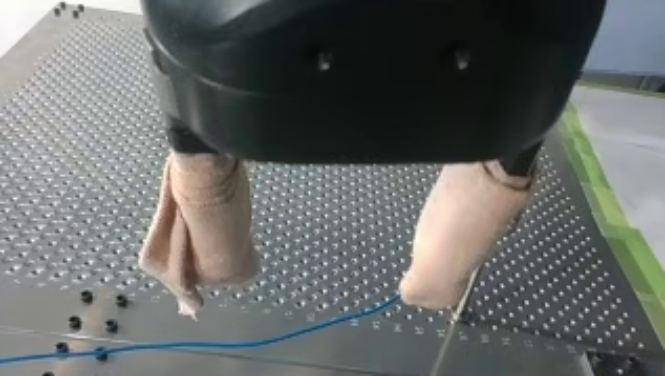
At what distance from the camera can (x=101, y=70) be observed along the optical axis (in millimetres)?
900

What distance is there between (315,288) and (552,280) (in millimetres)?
251

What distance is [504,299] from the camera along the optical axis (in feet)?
2.073

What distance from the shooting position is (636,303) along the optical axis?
65.7 cm

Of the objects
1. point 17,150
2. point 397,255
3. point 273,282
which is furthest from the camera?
point 17,150

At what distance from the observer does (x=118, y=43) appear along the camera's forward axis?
0.984m

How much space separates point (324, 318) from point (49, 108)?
0.469 metres

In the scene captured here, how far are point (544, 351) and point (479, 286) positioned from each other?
0.294 feet

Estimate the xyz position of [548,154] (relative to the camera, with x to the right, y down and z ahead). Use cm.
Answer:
(29.5, -4.5, 89.5)

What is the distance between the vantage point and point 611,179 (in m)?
0.872

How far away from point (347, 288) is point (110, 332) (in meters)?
0.220

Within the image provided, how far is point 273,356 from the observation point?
0.523 metres

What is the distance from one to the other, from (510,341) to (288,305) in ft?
0.674

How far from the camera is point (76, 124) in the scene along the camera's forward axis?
2.537ft

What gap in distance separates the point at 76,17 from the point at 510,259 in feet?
2.584

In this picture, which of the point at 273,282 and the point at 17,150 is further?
the point at 17,150

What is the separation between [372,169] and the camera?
2.603 ft

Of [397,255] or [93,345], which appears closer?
[93,345]

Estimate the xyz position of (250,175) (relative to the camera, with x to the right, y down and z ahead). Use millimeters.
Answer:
(-96, -15, 743)

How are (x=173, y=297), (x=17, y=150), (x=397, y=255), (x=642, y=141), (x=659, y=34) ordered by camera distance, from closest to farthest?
(x=173, y=297) → (x=397, y=255) → (x=17, y=150) → (x=642, y=141) → (x=659, y=34)

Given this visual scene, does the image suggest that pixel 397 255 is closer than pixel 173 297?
No

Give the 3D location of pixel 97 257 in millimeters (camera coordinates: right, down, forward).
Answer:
(-221, 65, 588)

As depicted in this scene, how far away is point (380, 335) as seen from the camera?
0.563m
